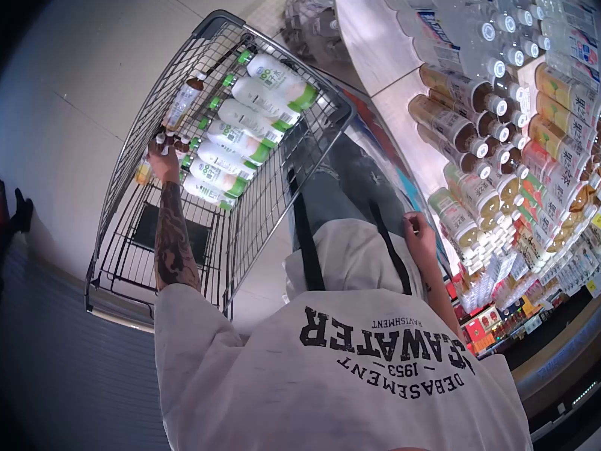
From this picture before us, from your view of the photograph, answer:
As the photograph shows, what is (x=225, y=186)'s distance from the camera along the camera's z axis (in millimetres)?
800

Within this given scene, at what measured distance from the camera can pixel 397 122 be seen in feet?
1.467

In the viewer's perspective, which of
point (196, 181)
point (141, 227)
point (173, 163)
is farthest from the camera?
point (196, 181)

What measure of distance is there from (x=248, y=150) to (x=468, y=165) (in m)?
0.608

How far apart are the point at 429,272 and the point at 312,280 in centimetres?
26.0

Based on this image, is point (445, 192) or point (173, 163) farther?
point (445, 192)

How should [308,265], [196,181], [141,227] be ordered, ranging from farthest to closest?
[196,181], [141,227], [308,265]

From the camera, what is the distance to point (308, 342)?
22.4cm

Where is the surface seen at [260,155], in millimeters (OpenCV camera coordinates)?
(-131, -223, 716)

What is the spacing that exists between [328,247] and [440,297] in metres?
0.270

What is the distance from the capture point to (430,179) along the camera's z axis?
58.7 centimetres

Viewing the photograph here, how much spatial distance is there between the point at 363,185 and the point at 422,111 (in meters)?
0.350

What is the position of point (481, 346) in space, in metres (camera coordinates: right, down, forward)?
(3.184, 2.154, 2.748)

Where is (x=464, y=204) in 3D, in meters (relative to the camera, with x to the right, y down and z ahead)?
(0.483, -0.065, 0.558)

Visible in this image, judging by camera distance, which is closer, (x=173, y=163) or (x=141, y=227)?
(x=173, y=163)

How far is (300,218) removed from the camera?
0.511 meters

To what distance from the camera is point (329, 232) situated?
45.8 centimetres

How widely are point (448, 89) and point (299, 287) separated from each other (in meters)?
0.474

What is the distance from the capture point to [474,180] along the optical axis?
47.6 centimetres

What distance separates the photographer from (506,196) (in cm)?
43.0

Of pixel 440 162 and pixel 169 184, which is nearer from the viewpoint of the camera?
pixel 169 184

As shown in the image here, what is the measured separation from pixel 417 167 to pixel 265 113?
44.9 centimetres

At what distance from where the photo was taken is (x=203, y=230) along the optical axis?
797 millimetres
